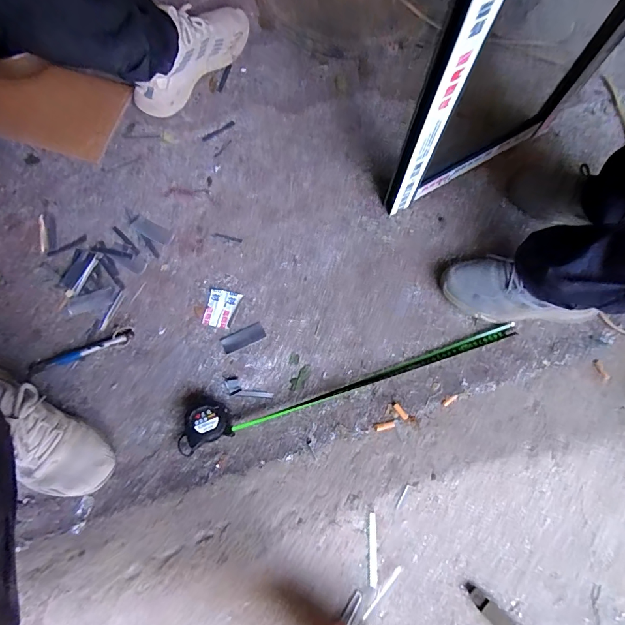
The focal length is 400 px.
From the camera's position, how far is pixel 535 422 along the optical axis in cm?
64.3

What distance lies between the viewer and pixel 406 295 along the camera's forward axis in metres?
0.733

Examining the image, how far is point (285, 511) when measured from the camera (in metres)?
0.597

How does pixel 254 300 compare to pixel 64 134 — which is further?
pixel 64 134

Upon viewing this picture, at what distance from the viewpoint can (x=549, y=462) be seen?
61.3 centimetres

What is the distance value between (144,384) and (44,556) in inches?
10.87

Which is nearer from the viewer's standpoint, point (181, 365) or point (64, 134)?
point (181, 365)

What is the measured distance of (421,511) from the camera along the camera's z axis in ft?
1.949

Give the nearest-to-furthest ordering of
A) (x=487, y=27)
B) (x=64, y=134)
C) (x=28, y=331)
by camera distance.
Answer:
(x=487, y=27) < (x=28, y=331) < (x=64, y=134)

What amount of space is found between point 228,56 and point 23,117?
427mm

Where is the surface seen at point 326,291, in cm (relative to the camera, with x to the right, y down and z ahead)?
(2.6, -3.8, 72.9)

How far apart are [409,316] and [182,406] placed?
428 millimetres

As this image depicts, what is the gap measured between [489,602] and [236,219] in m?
0.745

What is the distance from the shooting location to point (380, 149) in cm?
80.7

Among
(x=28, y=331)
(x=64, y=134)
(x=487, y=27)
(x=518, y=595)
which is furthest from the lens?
(x=64, y=134)

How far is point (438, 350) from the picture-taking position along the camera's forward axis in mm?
692

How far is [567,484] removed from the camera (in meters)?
0.609

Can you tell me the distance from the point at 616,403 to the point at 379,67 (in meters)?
0.822

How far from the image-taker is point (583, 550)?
0.598 meters

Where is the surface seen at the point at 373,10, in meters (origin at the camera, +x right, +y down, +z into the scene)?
(0.139, -0.687, 0.903)

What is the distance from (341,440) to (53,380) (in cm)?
49.3

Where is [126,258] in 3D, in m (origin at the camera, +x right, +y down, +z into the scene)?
(-0.348, -0.102, 0.740)

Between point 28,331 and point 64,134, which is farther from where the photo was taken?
point 64,134
